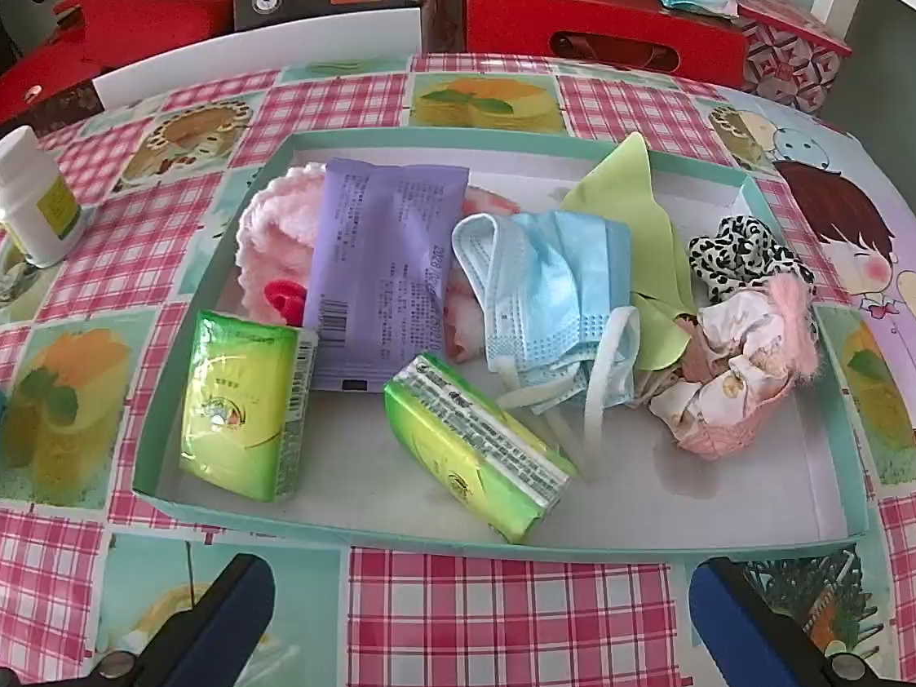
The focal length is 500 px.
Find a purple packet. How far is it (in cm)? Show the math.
Location: (387, 270)
Endpoints: (311, 269), (447, 286)
Apparent span = √((447 - 311)² + (286 - 269)²) = 137 px
Physical span ≈ 5.5 cm
Distance from the camera = focal length × physical span / apparent span = 500 × 5.5 / 137 = 20.1 cm
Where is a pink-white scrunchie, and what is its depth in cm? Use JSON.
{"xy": [738, 368], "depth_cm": 16.6}
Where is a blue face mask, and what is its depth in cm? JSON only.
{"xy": [550, 294], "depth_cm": 18.7}
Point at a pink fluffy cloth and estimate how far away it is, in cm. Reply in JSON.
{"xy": [273, 229], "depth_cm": 20.8}
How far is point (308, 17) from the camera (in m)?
0.37
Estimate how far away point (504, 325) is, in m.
0.19
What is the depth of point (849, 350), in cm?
23.1
